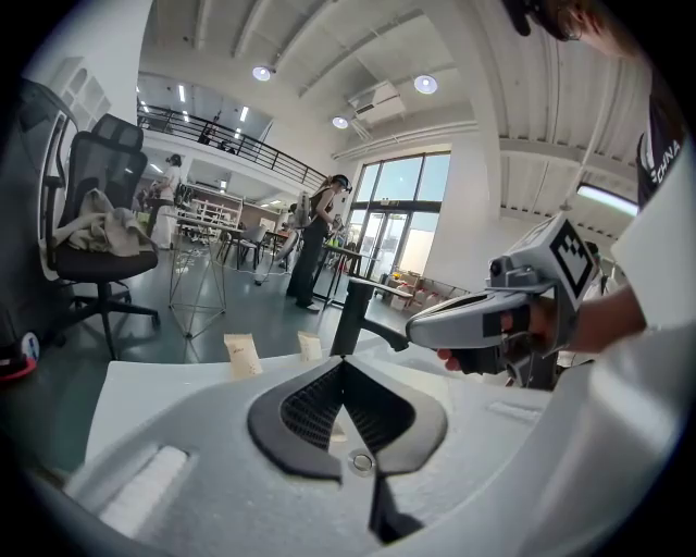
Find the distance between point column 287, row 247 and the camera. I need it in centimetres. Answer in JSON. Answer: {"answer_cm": 167.7}
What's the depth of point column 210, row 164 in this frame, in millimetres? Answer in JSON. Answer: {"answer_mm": 3685}
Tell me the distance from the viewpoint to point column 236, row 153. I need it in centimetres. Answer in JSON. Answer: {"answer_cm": 415.4}
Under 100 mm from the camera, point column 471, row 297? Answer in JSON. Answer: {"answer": false}
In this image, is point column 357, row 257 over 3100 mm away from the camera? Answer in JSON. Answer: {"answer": false}
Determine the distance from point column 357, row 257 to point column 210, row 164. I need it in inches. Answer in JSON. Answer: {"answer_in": 218.8}
